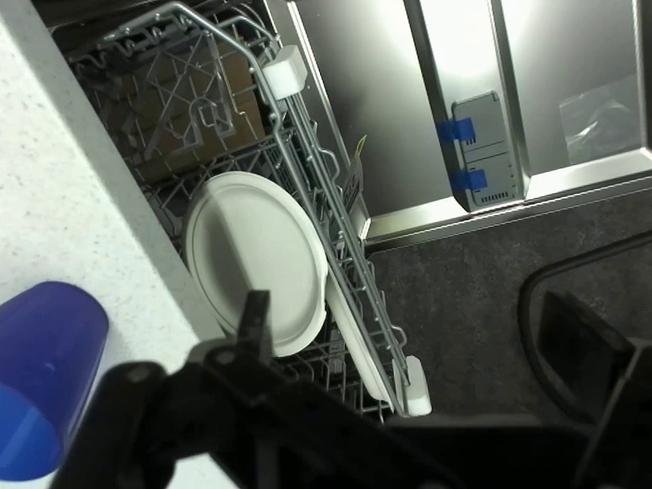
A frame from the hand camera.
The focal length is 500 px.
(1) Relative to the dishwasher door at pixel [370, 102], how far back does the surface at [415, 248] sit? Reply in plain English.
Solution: 35 cm farther.
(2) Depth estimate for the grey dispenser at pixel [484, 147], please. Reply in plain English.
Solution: Roughly 87 cm.
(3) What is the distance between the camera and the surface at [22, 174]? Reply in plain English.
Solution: Around 24 cm.
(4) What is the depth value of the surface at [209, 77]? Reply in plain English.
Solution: I'd say 38 cm.
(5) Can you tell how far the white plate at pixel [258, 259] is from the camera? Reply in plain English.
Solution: Close to 47 cm.
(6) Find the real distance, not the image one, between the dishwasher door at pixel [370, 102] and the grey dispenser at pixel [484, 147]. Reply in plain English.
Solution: approx 21 cm
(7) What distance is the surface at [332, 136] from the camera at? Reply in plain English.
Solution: 91 cm from the camera.
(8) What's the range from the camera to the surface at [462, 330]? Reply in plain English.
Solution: I'd estimate 135 cm.
